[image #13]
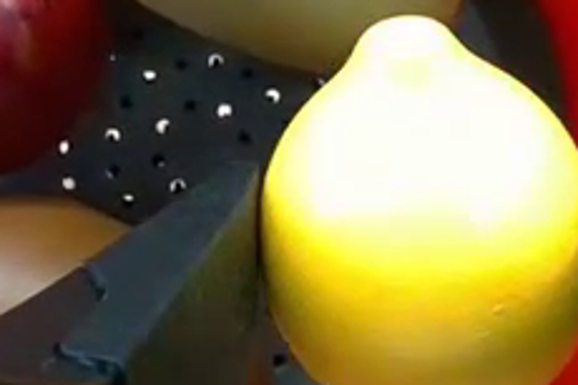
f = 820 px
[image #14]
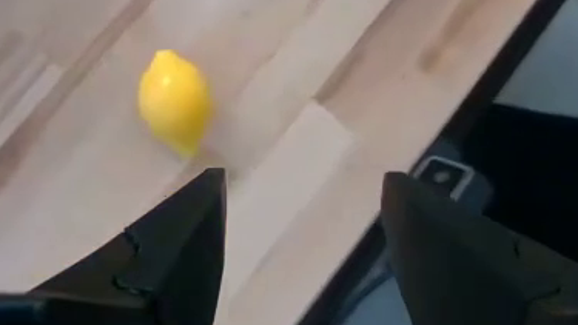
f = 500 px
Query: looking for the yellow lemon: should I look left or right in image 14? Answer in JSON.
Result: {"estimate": "left"}
